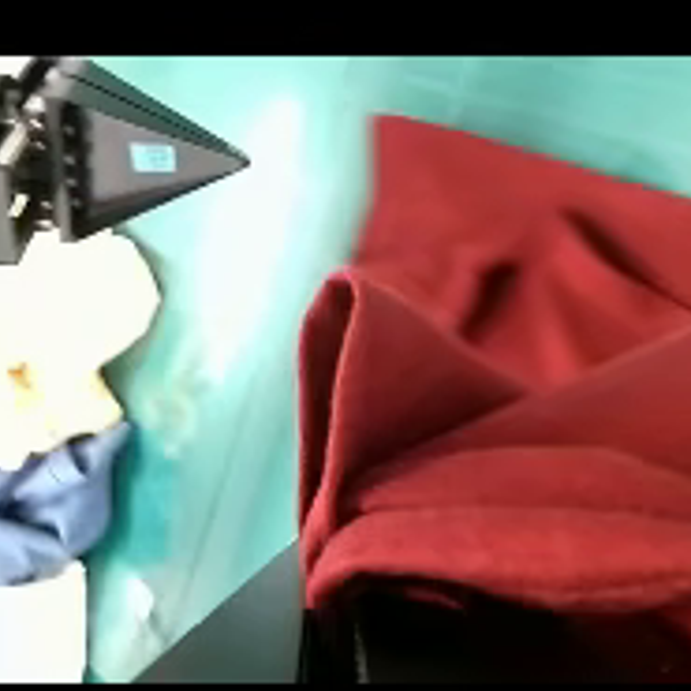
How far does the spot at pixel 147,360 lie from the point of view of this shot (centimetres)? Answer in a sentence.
The distance from the camera to the spot at pixel 147,360 is 65.3cm.
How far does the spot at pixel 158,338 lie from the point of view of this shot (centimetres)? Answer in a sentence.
The distance from the camera to the spot at pixel 158,338 is 64.4cm.
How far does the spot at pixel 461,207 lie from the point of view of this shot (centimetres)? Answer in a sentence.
The distance from the camera to the spot at pixel 461,207 is 47.9cm.
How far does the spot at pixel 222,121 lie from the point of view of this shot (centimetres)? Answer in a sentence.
The distance from the camera to the spot at pixel 222,121 is 60.0cm.
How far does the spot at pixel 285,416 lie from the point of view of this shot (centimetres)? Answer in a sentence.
The distance from the camera to the spot at pixel 285,416 is 56.0cm.
